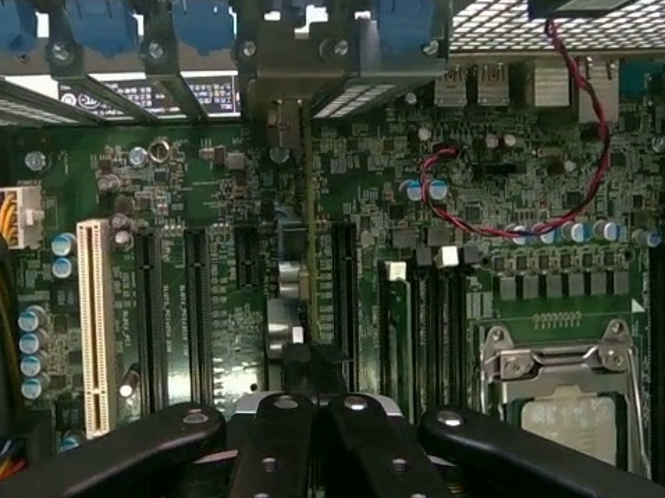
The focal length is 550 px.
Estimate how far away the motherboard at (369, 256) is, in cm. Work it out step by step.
True span ≈ 26.4 cm
Opposite edges: (42, 242), (649, 269)
Span in the image = √((649 - 42)² + (269 - 242)²) = 608 px
Depth = focal length × true span / span in the image = 550 × 26.4 / 608 = 23.9 cm
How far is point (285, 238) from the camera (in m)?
0.165
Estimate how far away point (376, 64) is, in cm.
12.2
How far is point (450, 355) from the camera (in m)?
0.236
